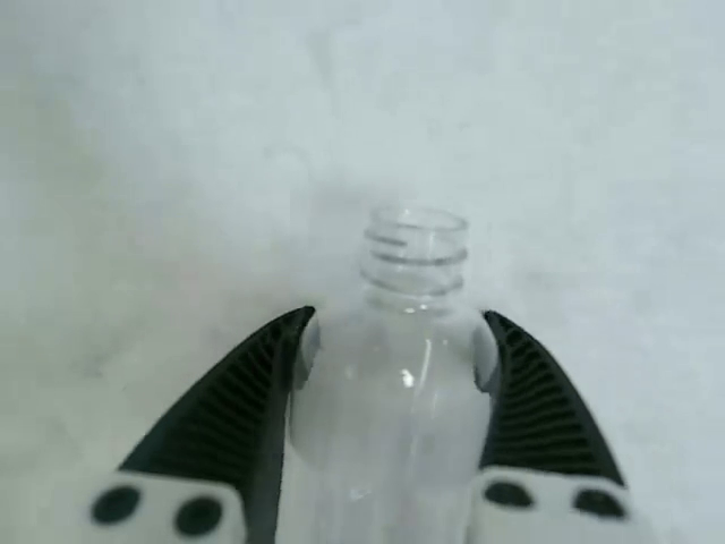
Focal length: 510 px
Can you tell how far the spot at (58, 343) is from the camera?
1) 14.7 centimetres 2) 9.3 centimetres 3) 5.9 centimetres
1
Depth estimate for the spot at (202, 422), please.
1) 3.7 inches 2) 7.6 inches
1
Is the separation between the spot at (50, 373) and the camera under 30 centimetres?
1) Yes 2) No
1
